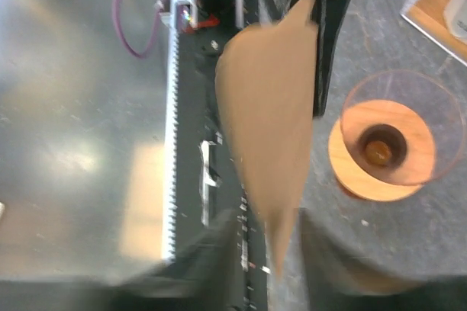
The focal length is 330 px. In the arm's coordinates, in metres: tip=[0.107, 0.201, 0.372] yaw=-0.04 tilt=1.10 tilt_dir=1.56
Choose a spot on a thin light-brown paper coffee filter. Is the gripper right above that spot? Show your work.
Thin light-brown paper coffee filter: at (278, 132)
Spot straight below the gripper: (267, 217)
Error right in the picture ~ 0.006 m
Error up in the picture ~ 0.027 m
Picture right, in the arm's axes = (cos(yaw), sin(yaw)) = (cos(-0.04), sin(-0.04)) = (0.999, -0.040)
Picture up, in the arm's axes = (-sin(yaw), cos(yaw)) = (0.040, 0.999)
Move = error right * picture right + error up * picture up = 0.006 * (0.999, -0.040) + 0.027 * (0.040, 0.999) = (0.007, 0.027) m
Target = tip + move = (0.107, 0.201) + (0.007, 0.027) = (0.114, 0.228) m
Distance to move = sqrt(0.007**2 + 0.027**2) = 0.028 m
Lined up (within 0.02 m)? 0.028 >= 0.02, so no
